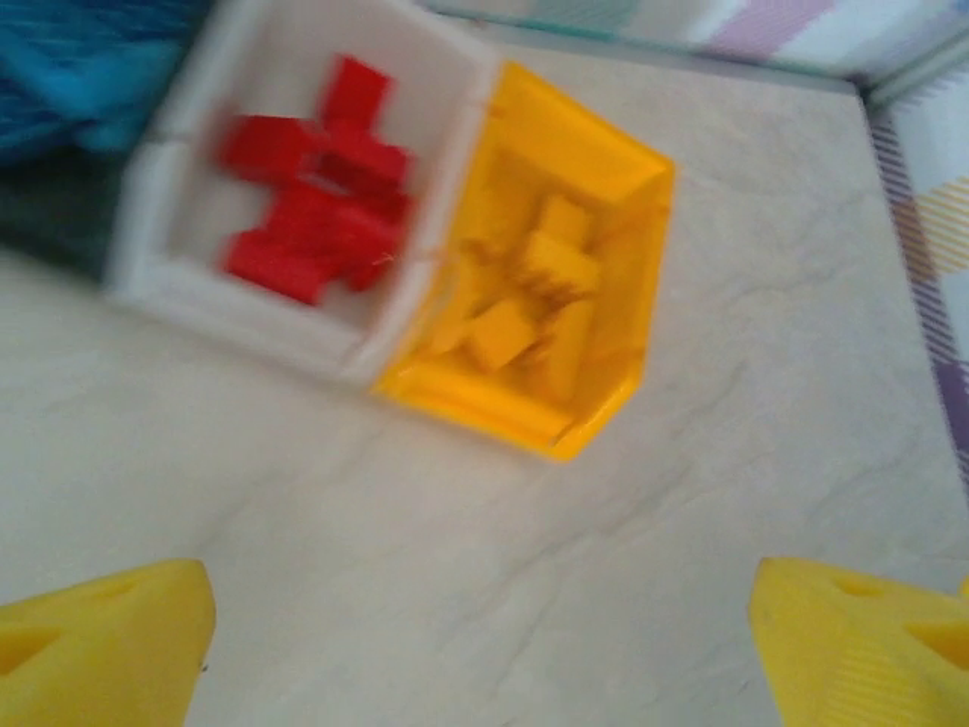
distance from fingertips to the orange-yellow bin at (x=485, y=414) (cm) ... 23
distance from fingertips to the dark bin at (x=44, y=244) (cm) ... 29
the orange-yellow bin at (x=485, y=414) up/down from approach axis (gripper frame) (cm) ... 9 down
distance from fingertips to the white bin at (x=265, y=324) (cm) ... 22
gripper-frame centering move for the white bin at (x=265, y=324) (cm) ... 10 left, 3 down
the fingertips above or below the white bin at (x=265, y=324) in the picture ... below
